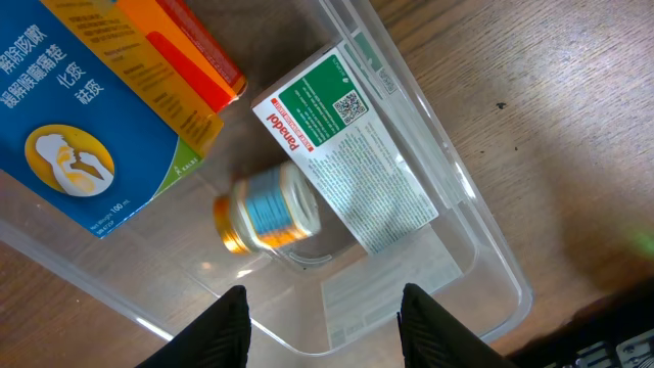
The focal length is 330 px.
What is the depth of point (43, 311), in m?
0.247
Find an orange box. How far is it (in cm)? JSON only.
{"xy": [169, 25], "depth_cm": 13.6}
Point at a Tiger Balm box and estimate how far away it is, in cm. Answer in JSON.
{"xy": [109, 131], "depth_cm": 10.7}
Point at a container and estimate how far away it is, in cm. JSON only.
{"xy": [159, 269], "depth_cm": 24.1}
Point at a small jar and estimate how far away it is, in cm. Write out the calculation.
Location: (267, 214)
Opposite edges: (218, 231), (313, 193)
Apparent size = √((313 − 218)² + (231 − 193)²) = 102 px
True size ≈ 6.0 cm
Distance from the camera = focal length × true size / apparent size = 330 × 6.0 / 102 = 19.4 cm
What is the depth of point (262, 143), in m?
0.206
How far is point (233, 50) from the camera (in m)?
0.181
